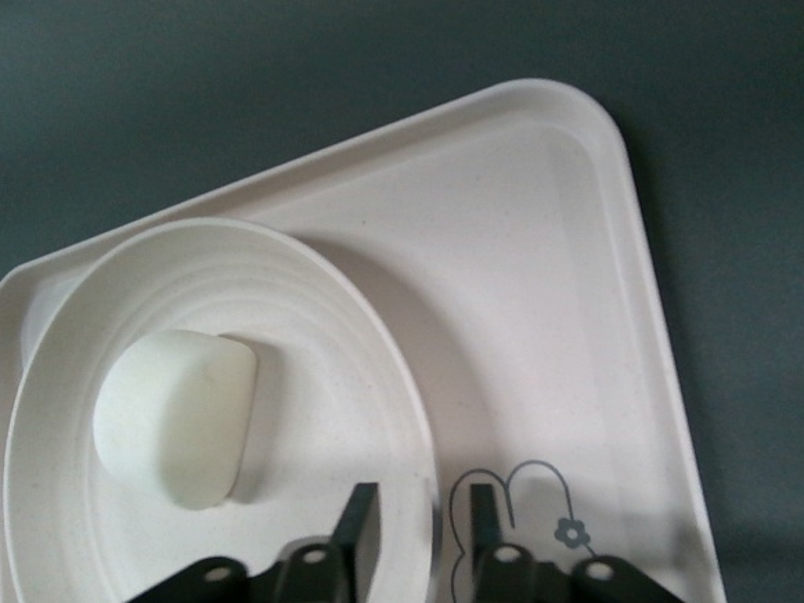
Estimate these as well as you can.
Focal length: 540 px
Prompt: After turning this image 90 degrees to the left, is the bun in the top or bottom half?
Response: bottom

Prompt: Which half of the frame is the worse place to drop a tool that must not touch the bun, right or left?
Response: left

